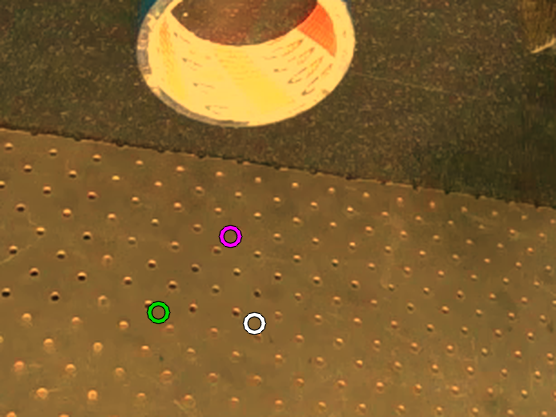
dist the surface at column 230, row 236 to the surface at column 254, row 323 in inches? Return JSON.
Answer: {"estimate_in": 2.2}
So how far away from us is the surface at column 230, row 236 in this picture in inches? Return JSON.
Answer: {"estimate_in": 14.5}
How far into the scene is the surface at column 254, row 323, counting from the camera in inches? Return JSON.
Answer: {"estimate_in": 13.7}
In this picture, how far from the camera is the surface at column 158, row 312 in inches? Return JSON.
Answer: {"estimate_in": 13.0}
